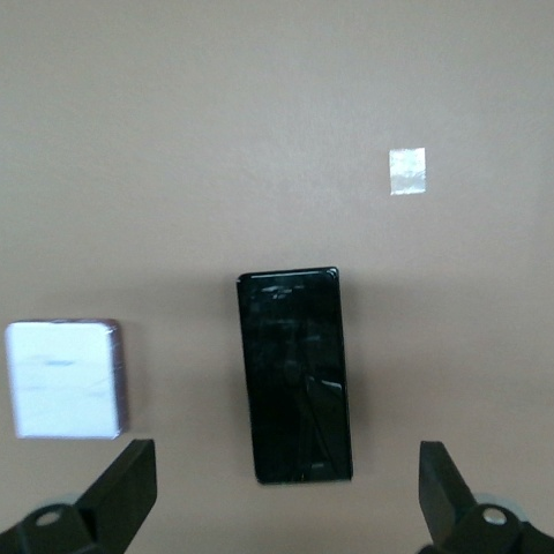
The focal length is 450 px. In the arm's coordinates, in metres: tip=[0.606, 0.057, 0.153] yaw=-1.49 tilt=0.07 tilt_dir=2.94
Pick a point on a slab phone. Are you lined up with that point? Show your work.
Slab phone: at (293, 376)
Where the gripper would land: (305, 340)
Offset right in the image ≈ -0.009 m
Offset up in the image ≈ -0.025 m
Image right, in the arm's axes = (cos(yaw), sin(yaw)) = (cos(-1.49), sin(-1.49)) = (0.081, -0.997)
Image up, in the arm's axes = (-sin(yaw), cos(yaw)) = (0.997, 0.081)
Move = offset right * image right + offset up * image up = -0.009 * (0.081, -0.997) + (-0.025) * (0.997, 0.081) = (-0.026, 0.007) m
New position = tip + move = (0.606, 0.057) + (-0.026, 0.007) = (0.580, 0.064) m
Distance to move = sqrt((-0.026)^2 + 0.007^2) = 0.027 m
Lined up (within 0.02 m)? 0.027 >= 0.02, so no
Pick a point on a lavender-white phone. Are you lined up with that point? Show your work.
Lavender-white phone: at (64, 379)
Where the gripper would land: (305, 340)
Offset right in the image ≈ -0.174 m
Offset up in the image ≈ -0.027 m
Image right, in the arm's axes = (cos(yaw), sin(yaw)) = (cos(-1.49), sin(-1.49)) = (0.081, -0.997)
Image up, in the arm's axes = (-sin(yaw), cos(yaw)) = (0.997, 0.081)
Move = offset right * image right + offset up * image up = -0.174 * (0.081, -0.997) + (-0.027) * (0.997, 0.081) = (-0.041, 0.171) m
New position = tip + move = (0.606, 0.057) + (-0.041, 0.171) = (0.565, 0.228) m
Distance to move = sqrt((-0.041)^2 + 0.171^2) = 0.176 m
Lined up (within 0.02 m)? 0.176 >= 0.02, so no
